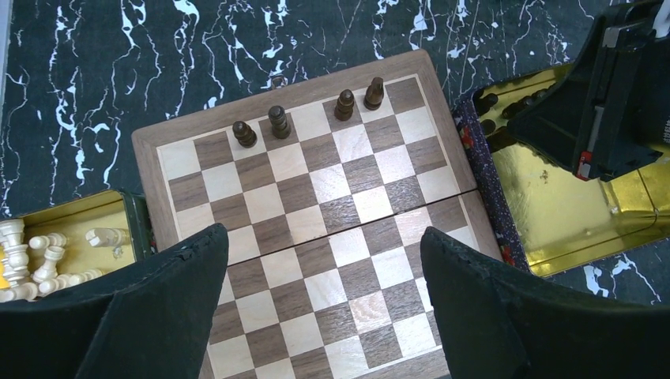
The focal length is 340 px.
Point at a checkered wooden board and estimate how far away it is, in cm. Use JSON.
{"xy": [291, 189], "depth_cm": 30.6}
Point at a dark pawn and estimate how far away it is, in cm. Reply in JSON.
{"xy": [375, 90], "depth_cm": 28.5}
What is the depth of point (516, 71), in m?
0.352
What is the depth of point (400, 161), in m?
0.311
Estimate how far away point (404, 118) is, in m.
0.317
